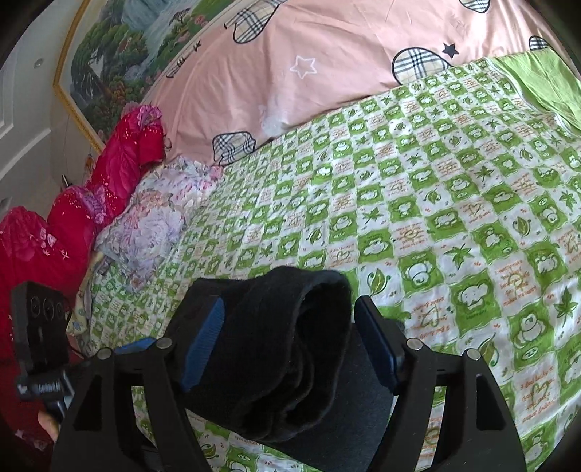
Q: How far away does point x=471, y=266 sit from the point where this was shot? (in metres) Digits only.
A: 0.144
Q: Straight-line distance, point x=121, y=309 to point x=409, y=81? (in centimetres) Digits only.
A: 93.4
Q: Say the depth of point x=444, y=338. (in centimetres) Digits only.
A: 12.7
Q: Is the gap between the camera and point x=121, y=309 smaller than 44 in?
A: Yep.
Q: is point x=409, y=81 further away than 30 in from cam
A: Nope.
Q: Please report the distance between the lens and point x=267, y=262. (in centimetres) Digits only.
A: 31.8
